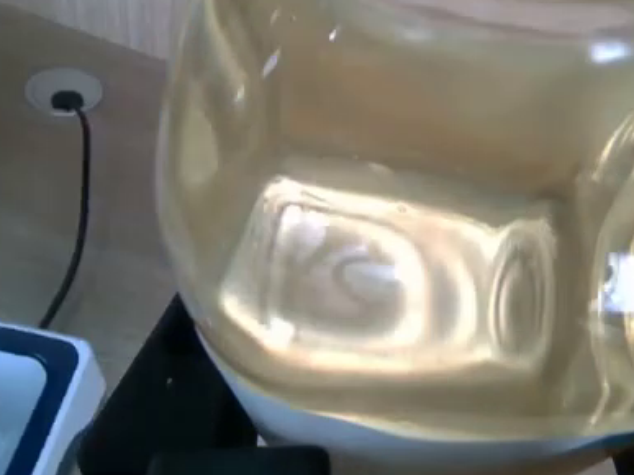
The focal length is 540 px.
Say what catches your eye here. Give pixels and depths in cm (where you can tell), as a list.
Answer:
- bottle (500, 185)
- grommet (64, 92): 46.5 cm

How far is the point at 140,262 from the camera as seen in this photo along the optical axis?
0.40 meters

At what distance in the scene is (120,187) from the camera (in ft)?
1.41

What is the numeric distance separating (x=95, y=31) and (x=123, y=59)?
3.7 cm

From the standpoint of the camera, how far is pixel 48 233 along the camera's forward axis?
1.294 feet

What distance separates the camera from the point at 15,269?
375mm

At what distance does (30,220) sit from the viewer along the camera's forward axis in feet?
1.30

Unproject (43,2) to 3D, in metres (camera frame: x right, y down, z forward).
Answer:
(-0.242, -0.210, 0.489)

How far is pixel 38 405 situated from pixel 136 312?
4.25 inches

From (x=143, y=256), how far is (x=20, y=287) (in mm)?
77

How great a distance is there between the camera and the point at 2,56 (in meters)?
0.47

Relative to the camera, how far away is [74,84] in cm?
47.3

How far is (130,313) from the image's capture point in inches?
14.67

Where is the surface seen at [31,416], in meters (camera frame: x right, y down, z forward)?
(-0.133, 0.084, 0.268)
